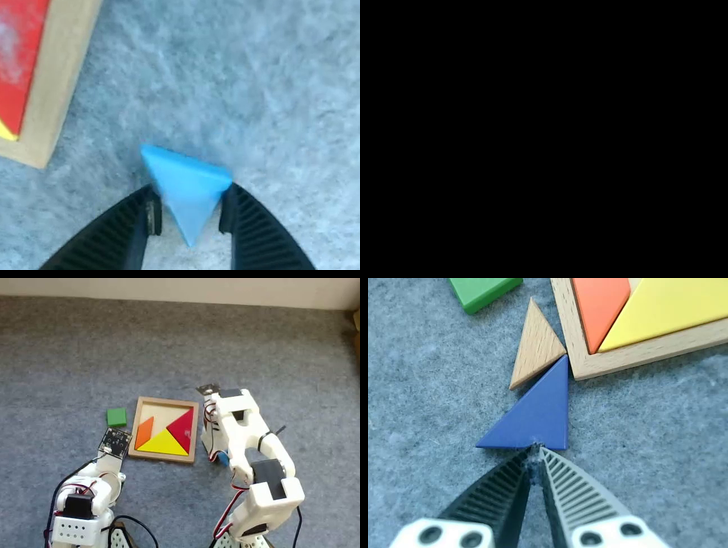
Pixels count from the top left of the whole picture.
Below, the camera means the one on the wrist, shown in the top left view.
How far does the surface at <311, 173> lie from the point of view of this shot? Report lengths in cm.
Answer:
11.3 cm
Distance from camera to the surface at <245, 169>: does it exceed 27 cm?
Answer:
no
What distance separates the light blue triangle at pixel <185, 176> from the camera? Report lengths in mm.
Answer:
108 mm
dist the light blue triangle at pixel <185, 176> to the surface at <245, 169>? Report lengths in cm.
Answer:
2.2 cm
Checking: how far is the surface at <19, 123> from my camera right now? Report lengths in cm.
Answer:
10.0 cm
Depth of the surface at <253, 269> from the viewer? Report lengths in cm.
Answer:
8.4 cm
